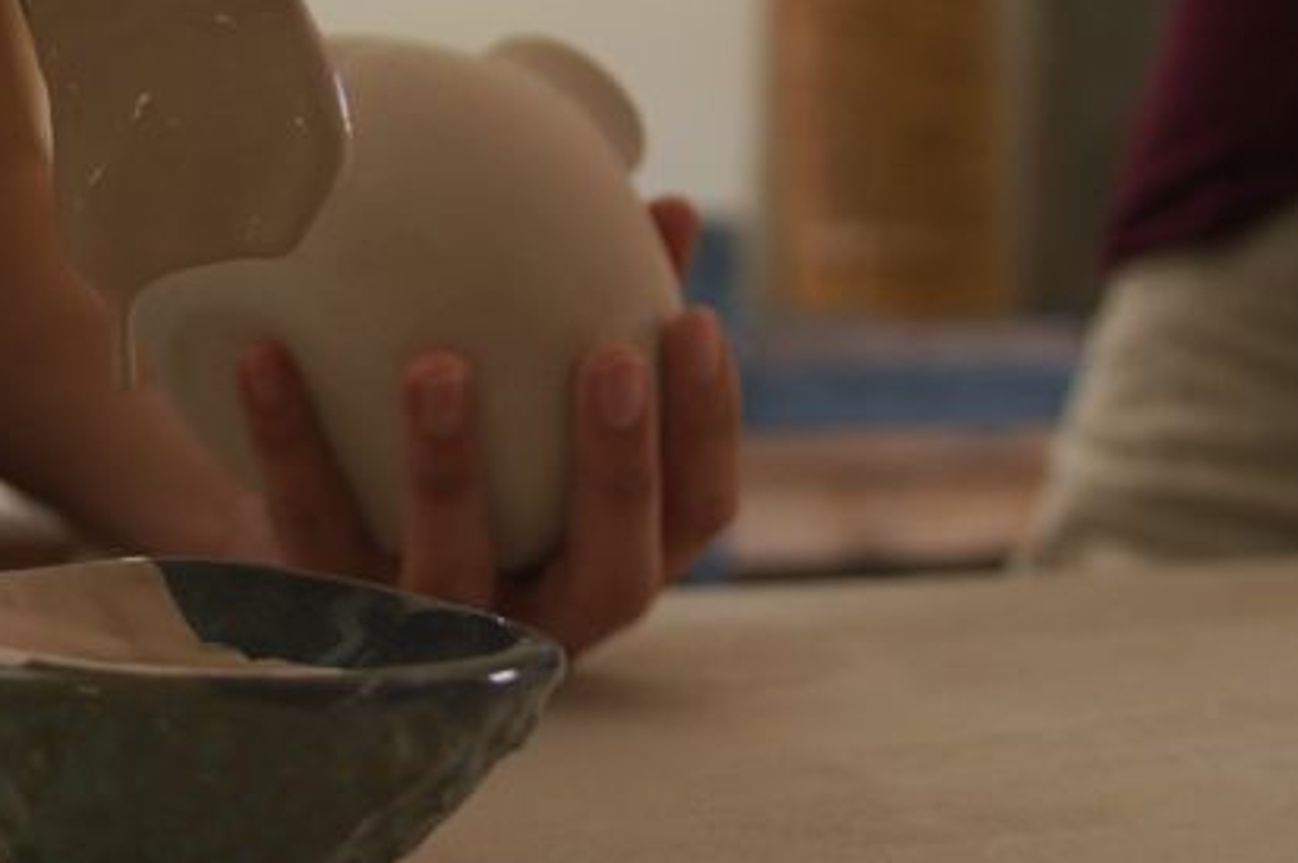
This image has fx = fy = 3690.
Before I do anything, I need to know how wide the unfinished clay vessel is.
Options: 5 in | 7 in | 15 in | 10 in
5 in

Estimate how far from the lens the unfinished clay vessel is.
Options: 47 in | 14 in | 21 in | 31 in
31 in

